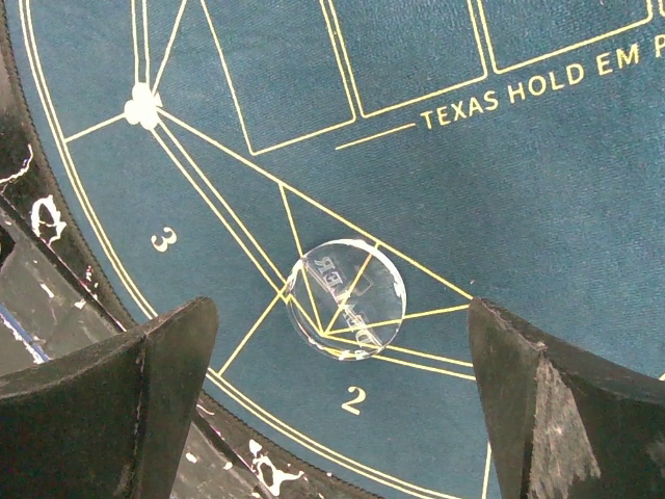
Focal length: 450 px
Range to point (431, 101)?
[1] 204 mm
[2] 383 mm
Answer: 1
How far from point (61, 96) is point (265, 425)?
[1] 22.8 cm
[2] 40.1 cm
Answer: 1
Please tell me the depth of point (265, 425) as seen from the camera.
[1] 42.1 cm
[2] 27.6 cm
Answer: 2
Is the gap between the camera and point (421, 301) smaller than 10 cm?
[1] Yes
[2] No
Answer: 2
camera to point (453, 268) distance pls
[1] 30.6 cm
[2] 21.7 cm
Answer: 2
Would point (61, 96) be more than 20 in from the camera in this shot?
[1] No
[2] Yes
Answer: 1
